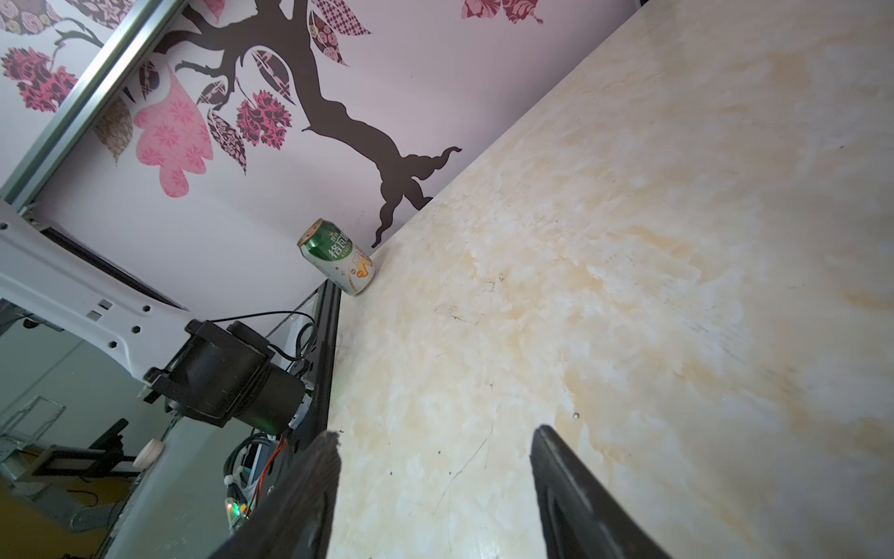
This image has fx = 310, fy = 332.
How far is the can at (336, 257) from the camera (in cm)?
44.1
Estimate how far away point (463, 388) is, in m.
0.254
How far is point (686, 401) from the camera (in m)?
0.158
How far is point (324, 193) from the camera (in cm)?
59.3
